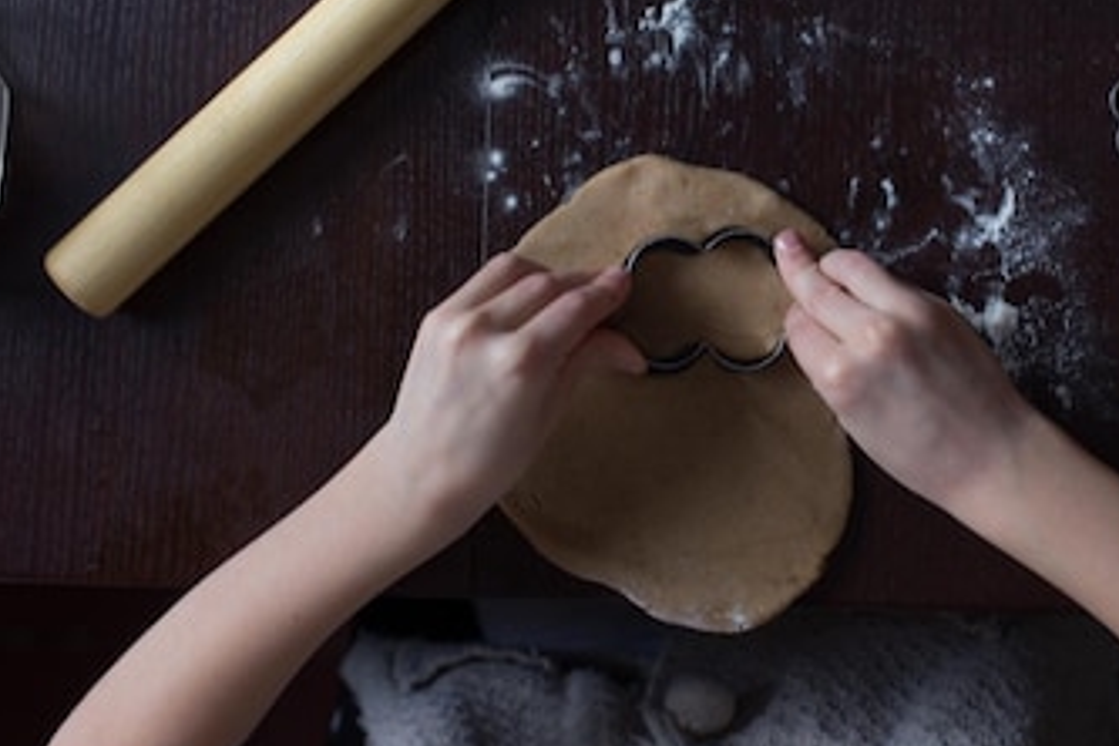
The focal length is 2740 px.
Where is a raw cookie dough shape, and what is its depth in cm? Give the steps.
Location: (683, 438)
Edges: (643, 156), (714, 630)
Span in pixels = sqrt((714 - 643)**2 + (630 - 156)**2) = 479 px
Real span ~ 17.4 cm
Depth = focal length * real span / span in pixels = 2740 * 17.4 / 479 = 99.5 cm
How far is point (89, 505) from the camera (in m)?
0.99
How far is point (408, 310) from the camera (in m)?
1.00
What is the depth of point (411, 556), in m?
0.97
